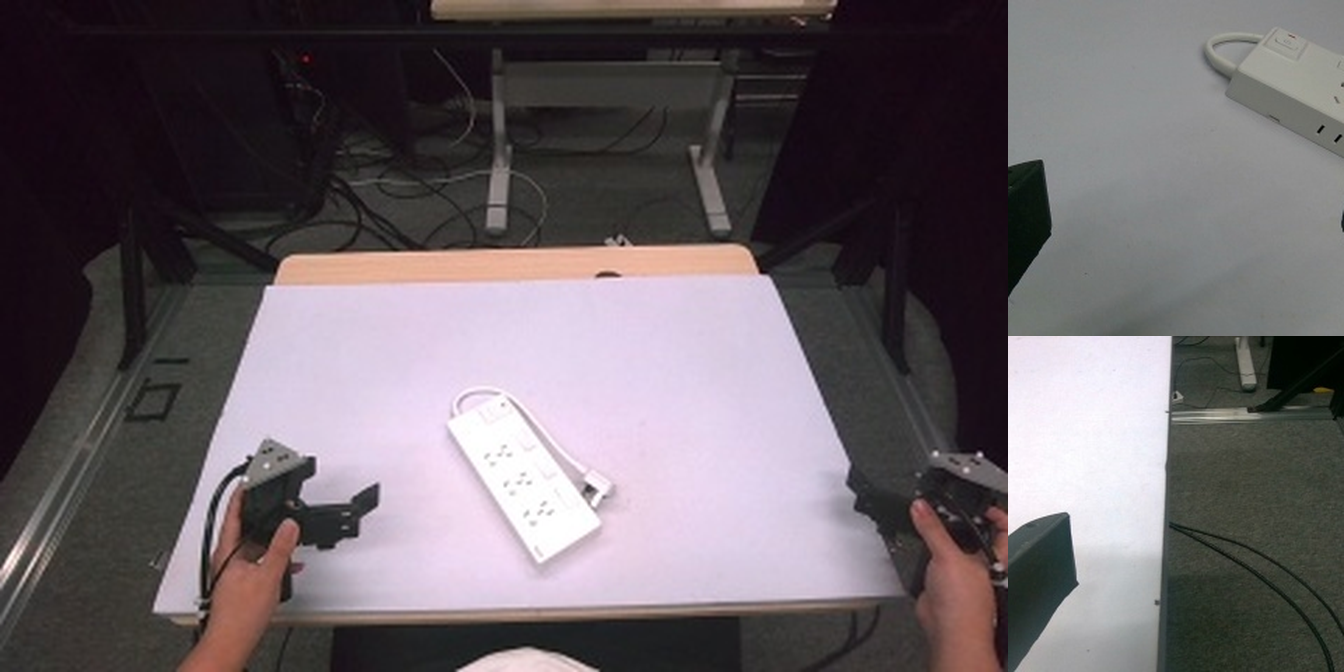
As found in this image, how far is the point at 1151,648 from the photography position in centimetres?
10.5

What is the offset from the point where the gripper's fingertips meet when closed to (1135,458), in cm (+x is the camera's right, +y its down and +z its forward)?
(-3.7, -3.2, 6.1)

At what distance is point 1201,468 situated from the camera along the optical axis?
3.478 ft

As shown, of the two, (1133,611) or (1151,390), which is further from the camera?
(1151,390)

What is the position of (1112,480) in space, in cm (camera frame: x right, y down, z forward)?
(-3.3, -1.2, 16.2)

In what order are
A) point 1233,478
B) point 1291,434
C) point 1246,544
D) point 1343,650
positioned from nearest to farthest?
point 1343,650
point 1246,544
point 1233,478
point 1291,434

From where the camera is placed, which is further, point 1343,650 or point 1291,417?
point 1291,417

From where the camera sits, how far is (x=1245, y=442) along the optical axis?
1129 mm

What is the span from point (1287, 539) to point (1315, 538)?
79 mm

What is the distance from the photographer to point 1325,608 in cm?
71.3

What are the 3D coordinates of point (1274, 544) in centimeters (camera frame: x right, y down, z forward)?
(27.7, 11.2, 84.0)

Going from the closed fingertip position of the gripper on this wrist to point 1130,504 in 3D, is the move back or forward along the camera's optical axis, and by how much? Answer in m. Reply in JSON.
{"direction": "forward", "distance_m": 0.038}

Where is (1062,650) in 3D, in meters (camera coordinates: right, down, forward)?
(-0.040, 0.051, 0.108)

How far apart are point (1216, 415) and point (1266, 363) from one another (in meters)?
0.455

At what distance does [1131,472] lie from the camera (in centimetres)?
16.6

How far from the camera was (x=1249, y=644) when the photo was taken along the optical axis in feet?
2.223

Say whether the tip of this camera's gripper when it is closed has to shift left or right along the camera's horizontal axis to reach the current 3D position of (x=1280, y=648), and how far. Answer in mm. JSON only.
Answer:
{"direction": "right", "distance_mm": 220}

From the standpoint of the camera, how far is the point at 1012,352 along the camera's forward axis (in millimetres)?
285

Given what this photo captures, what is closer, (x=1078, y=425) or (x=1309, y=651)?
(x=1078, y=425)

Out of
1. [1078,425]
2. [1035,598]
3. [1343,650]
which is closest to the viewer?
[1035,598]

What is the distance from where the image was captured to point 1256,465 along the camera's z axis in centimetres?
104.5

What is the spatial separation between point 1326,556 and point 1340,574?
0.059 meters

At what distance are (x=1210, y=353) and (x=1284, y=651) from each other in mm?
1434

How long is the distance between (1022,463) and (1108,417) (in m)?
0.060

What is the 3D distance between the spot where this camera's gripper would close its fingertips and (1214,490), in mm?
883

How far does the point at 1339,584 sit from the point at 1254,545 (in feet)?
0.759

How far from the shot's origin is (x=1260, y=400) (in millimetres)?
1244
